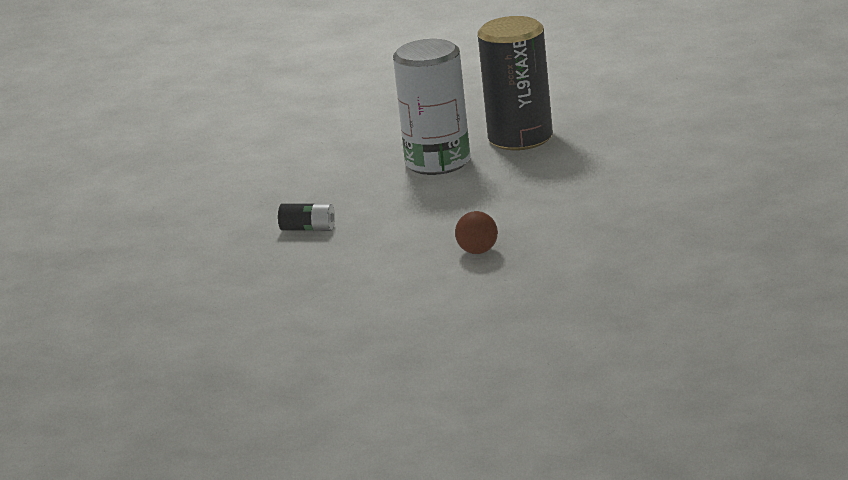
From where the picture was taken, the spot at (x=395, y=34) is about three hundred twelve centimetres away.
The z-distance from the camera to the battery located at (x=306, y=217) is two hundred sixty-four centimetres.
The ball located at (x=476, y=232) has a depth from the camera of two hundred fifty-five centimetres.
The z-distance from the camera to the can located at (x=515, y=82) is two hundred seventy-five centimetres.
